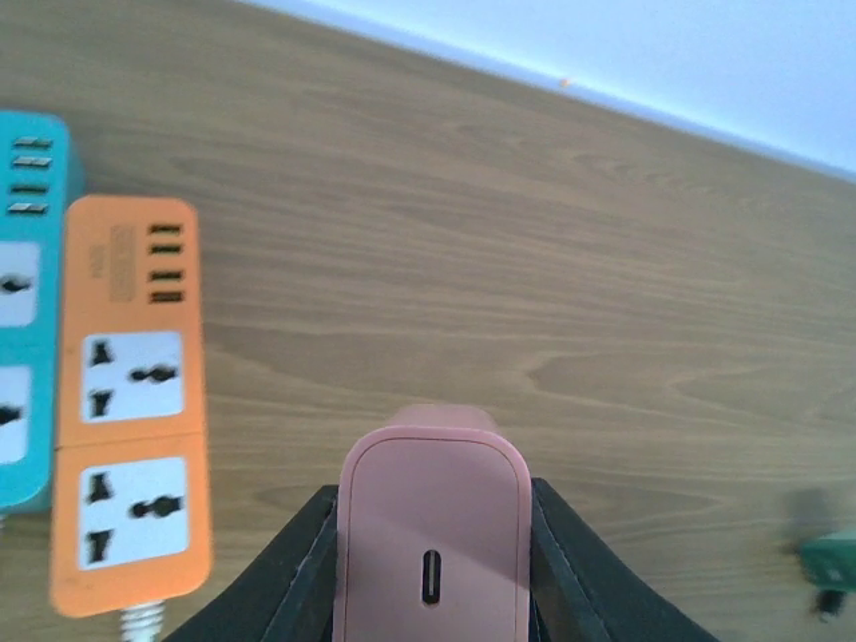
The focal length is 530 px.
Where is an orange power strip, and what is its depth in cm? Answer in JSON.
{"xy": [131, 502], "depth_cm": 18.4}
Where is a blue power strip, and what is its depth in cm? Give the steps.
Pixel: (40, 166)
Endpoints: (42, 114), (42, 508)
Span in pixels = 508 - 114 = 394 px
True span ≈ 16.0 cm
Depth = focal length * true span / span in pixels = 530 * 16.0 / 394 = 21.5 cm
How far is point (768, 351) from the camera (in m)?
0.385
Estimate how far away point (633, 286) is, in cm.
35.6
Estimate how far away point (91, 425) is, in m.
0.187
